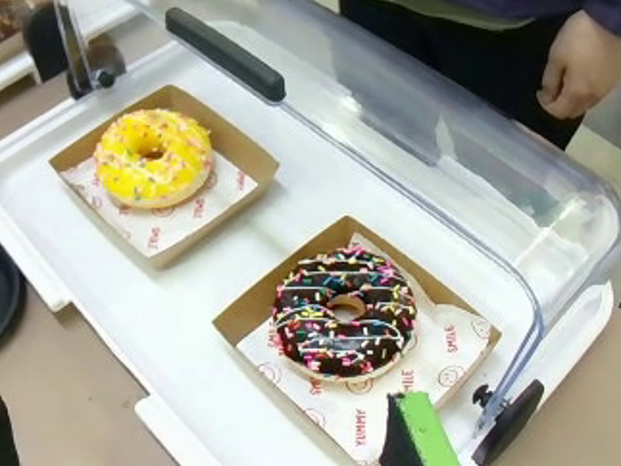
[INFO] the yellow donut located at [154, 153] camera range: 55.5cm.
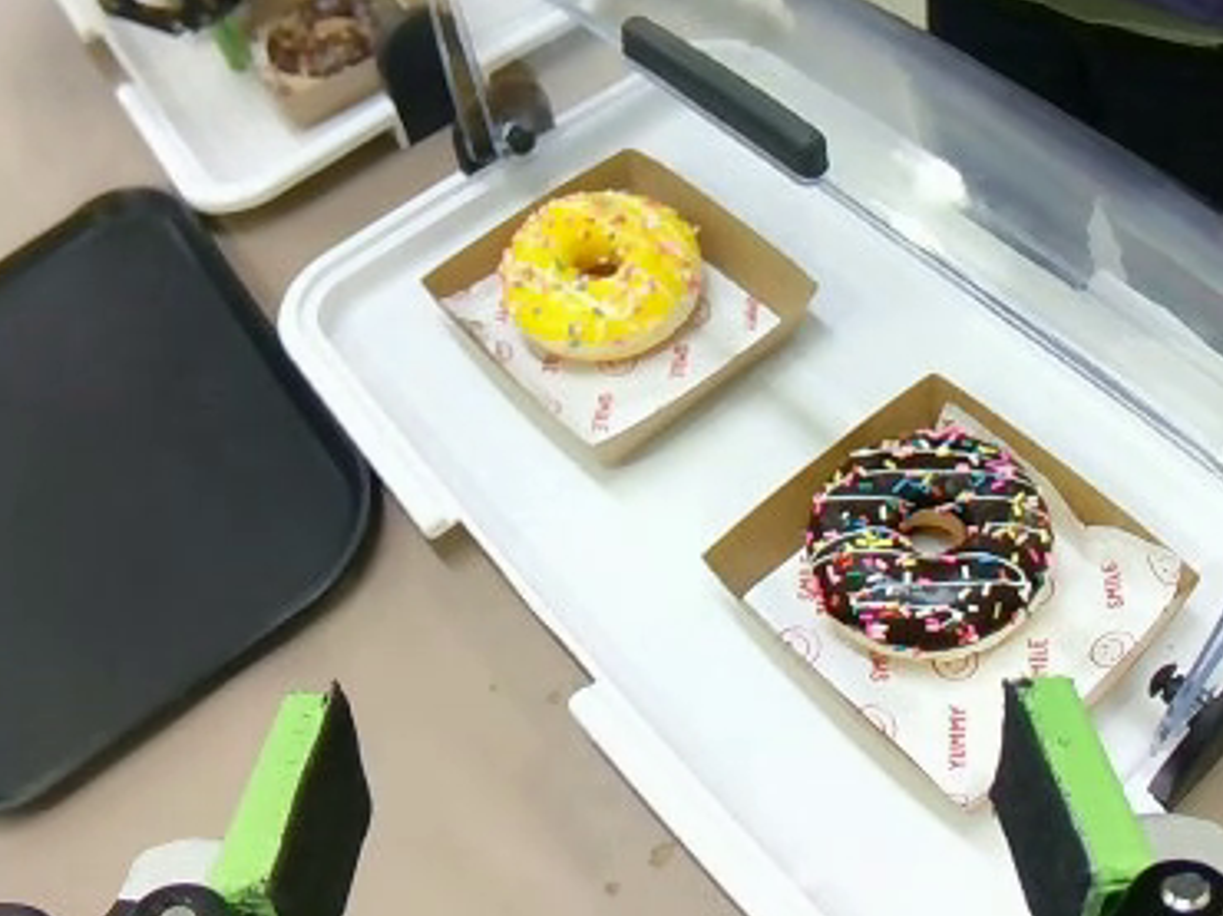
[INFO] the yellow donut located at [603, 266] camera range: 55.5cm.
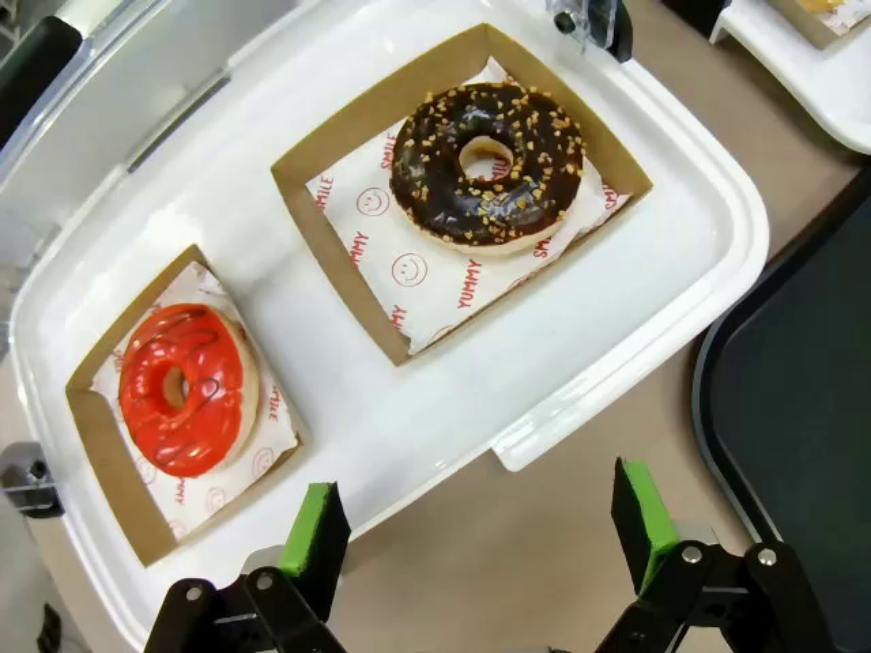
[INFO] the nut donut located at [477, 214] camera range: 21.0cm.
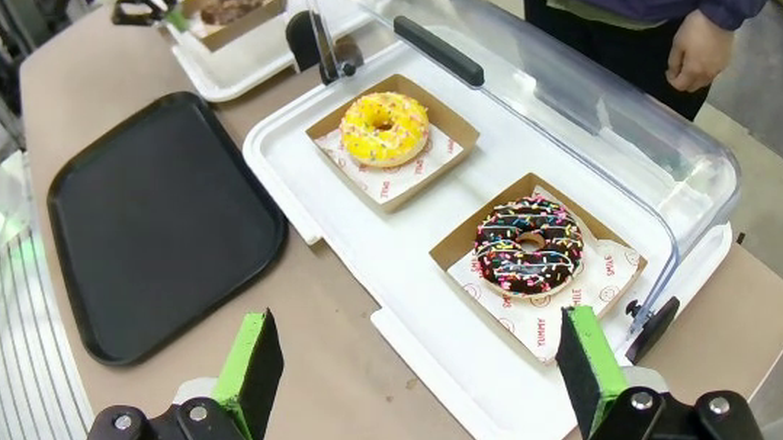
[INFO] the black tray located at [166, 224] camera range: 52.7cm.
